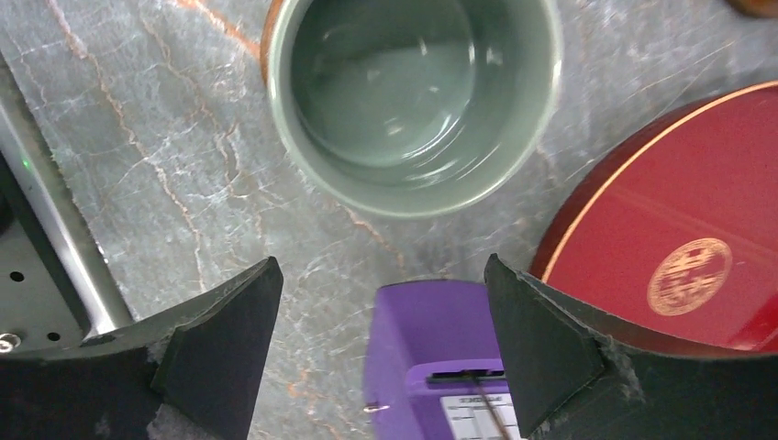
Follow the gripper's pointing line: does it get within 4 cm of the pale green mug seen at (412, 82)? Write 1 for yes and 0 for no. 1
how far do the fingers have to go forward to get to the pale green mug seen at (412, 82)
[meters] roughly 0.110 m
